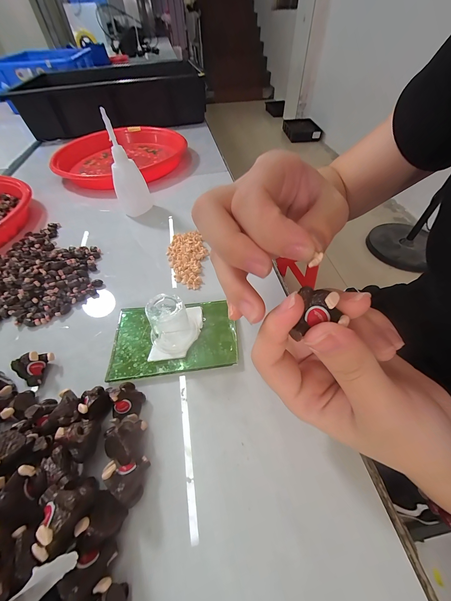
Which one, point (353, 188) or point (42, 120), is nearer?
point (353, 188)

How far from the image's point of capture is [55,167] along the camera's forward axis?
38.3 centimetres

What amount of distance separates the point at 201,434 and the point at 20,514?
3.69 inches

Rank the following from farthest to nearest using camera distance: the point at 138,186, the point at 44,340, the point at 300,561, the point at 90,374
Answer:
the point at 138,186, the point at 44,340, the point at 90,374, the point at 300,561

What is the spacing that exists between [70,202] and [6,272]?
16.8cm

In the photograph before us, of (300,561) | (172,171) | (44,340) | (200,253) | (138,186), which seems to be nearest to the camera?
(300,561)

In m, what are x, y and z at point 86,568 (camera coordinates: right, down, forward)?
(-0.064, 0.124, 0.106)

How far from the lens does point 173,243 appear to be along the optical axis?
0.911 feet

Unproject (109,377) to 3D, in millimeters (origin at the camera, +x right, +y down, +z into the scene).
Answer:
(-88, 58, 174)

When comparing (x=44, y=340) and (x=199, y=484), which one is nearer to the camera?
(x=199, y=484)

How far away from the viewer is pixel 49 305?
0.724ft

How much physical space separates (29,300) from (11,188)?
26.2 centimetres

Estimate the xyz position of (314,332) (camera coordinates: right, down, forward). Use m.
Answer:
(0.036, 0.013, 0.094)

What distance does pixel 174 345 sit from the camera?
0.18 metres

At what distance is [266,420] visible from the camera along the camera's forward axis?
155mm

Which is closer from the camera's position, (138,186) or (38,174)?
(138,186)

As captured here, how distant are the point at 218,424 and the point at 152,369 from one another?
0.209 ft

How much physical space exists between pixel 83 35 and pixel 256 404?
193.1 cm

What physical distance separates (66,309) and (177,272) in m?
0.11

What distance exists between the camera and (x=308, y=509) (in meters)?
0.13

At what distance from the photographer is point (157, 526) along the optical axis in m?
0.12

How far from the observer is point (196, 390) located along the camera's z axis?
172 millimetres

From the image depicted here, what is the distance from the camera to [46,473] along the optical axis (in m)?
0.12
